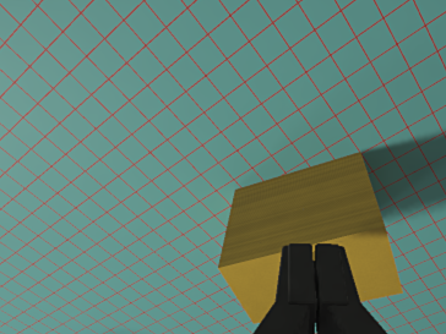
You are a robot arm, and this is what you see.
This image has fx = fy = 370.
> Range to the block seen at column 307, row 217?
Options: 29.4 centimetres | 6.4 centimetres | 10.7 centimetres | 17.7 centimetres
17.7 centimetres
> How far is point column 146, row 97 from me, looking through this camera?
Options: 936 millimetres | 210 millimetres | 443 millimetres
210 millimetres
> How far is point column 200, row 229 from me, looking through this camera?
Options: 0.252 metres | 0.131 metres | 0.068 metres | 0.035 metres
0.252 metres
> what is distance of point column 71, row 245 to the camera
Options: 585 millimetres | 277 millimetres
277 millimetres
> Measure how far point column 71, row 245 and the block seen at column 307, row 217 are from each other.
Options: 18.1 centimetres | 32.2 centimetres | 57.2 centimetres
18.1 centimetres
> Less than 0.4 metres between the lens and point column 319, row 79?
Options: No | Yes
Yes
